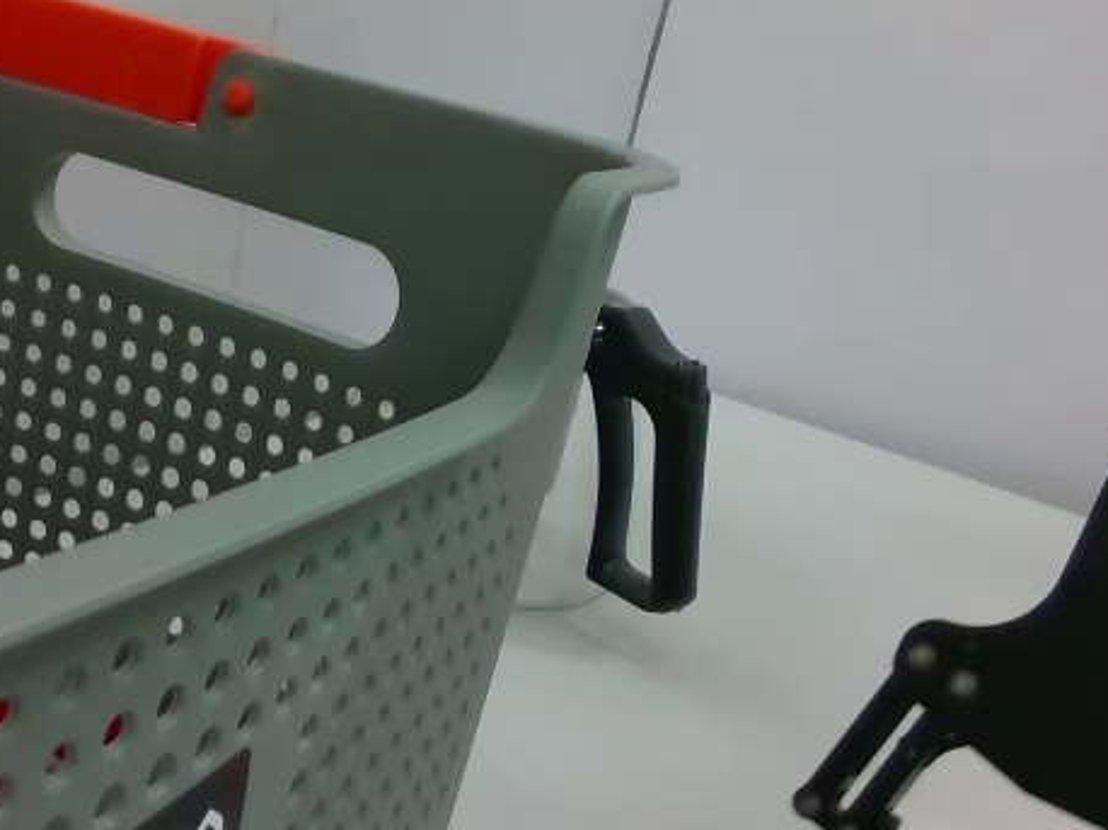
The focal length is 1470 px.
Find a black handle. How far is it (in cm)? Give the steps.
Position in the image: (630, 366)
Edge pixels: (647, 310), (647, 608)
Size in the image = 608 − 310 = 298 px
Real size ≈ 10.6 cm
Depth = focal length × real size ÷ size in the image = 1470 × 10.6 ÷ 298 = 52.3 cm
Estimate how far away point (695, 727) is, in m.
0.497
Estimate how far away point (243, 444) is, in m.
0.392
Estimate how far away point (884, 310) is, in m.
0.865
